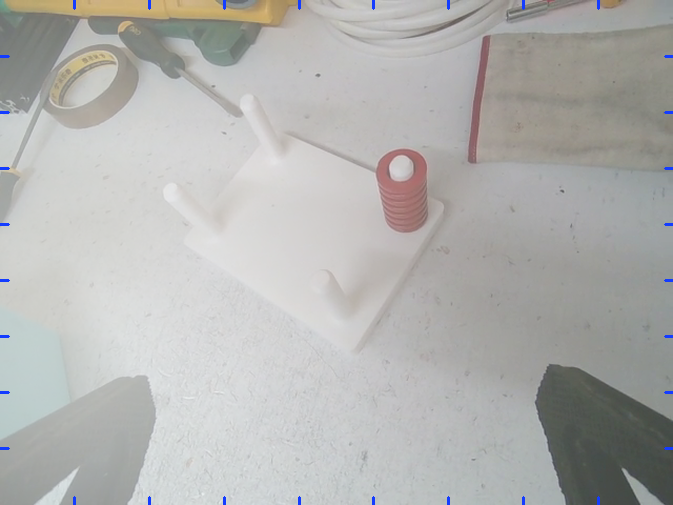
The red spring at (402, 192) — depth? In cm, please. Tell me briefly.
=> 23.5 centimeters, roughly.
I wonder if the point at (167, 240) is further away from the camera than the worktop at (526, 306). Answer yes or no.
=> Yes
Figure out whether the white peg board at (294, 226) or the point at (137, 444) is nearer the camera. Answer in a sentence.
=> The point at (137, 444) is closest.
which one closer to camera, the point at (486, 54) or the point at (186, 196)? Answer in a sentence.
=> It's the point at (186, 196).
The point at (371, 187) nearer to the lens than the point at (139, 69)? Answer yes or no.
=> Yes
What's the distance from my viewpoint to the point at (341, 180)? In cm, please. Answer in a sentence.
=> The depth is 30.5 centimeters.
